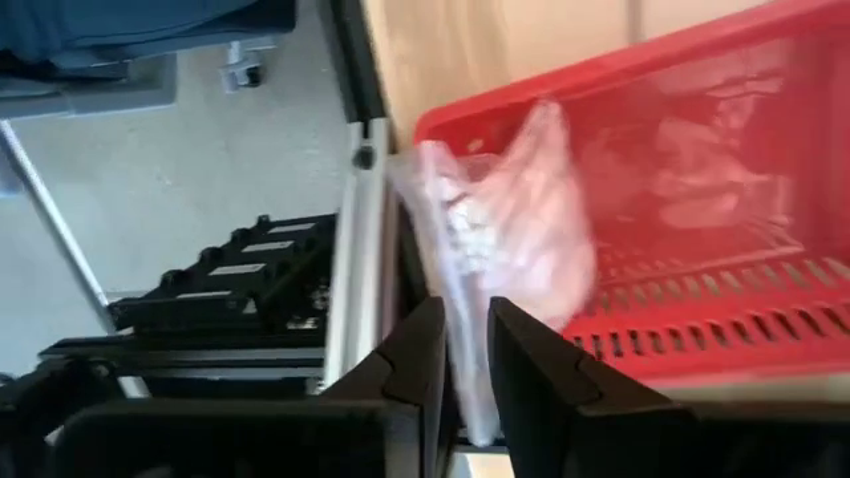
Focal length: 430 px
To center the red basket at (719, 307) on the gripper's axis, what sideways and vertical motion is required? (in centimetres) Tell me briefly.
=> Shift 10.3 centimetres to the right and 2.6 centimetres down.
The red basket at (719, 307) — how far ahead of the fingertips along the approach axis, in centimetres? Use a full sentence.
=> Ignoring sideways offset, the red basket at (719, 307) is ahead of the fingertips along the gripper's axis by 5.0 centimetres.
